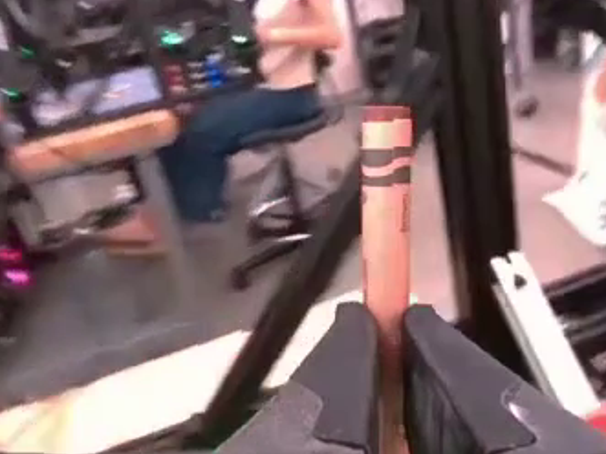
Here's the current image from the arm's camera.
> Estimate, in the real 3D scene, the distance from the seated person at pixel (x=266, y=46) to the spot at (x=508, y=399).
1.70 metres
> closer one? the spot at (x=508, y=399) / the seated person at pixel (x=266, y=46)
the spot at (x=508, y=399)
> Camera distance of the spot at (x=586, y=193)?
2.02 metres
